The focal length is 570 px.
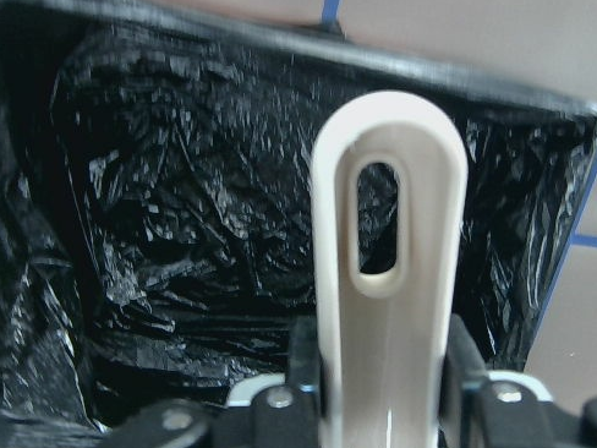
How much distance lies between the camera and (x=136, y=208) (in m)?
0.370

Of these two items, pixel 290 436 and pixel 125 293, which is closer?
pixel 290 436

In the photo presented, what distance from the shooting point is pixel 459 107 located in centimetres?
35.1

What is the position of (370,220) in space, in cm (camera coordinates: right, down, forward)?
(5.2, -0.2, 41.4)

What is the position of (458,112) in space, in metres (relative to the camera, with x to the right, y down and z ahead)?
(0.101, -0.071, 0.356)

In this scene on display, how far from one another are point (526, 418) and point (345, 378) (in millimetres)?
69

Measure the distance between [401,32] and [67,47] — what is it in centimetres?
20.6

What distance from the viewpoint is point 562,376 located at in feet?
1.728

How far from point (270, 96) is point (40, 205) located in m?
0.149

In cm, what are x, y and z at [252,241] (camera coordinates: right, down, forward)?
(-3.1, 1.2, 39.4)

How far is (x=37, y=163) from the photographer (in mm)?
335

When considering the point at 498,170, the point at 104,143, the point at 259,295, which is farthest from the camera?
the point at 259,295

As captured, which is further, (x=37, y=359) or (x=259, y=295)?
(x=259, y=295)

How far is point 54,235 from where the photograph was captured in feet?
1.155

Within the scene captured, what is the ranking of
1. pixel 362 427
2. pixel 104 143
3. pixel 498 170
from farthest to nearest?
pixel 498 170, pixel 104 143, pixel 362 427

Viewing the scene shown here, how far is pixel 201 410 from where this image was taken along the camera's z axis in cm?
10.9

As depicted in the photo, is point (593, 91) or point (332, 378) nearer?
point (332, 378)

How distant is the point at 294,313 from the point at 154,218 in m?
0.120

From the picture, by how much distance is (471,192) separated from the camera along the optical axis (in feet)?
1.269

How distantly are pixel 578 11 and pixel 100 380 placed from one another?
16.20 inches

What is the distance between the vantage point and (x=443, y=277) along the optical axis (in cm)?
12.9

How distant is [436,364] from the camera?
0.141 metres

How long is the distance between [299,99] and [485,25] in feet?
0.471
